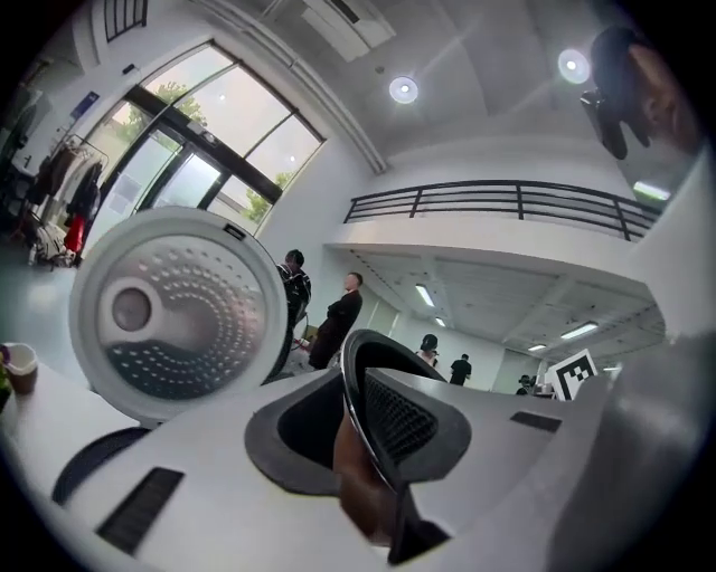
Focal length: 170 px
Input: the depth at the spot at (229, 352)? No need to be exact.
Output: 0.2 m
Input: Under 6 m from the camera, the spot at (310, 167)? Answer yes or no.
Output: Yes
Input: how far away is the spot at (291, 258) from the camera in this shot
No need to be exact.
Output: 1.7 m
